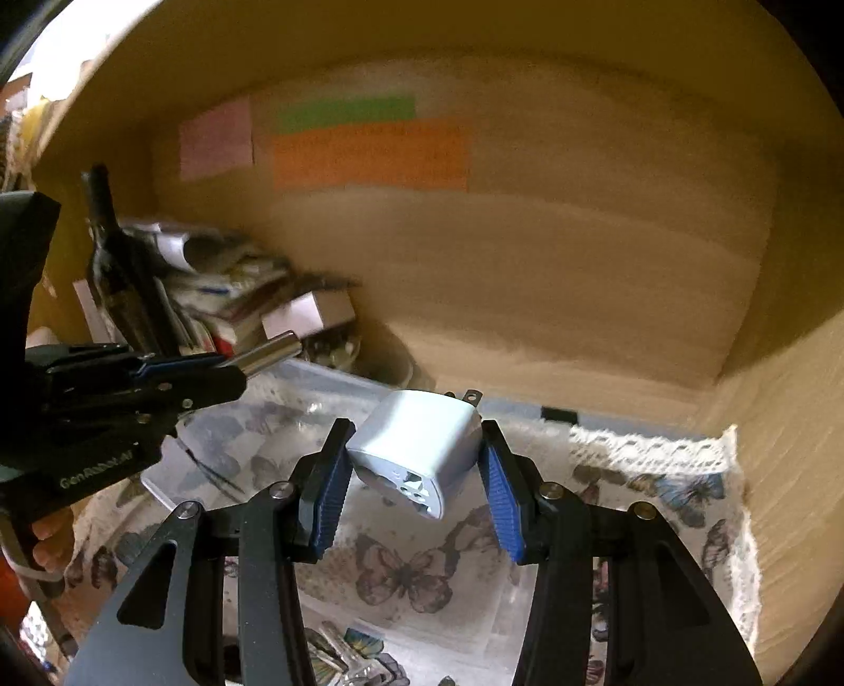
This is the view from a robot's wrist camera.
need width of the white plug adapter
Give it in cm. Digits only.
3.9
What is the depth value of the white plug adapter in cm? Digits only.
9.5
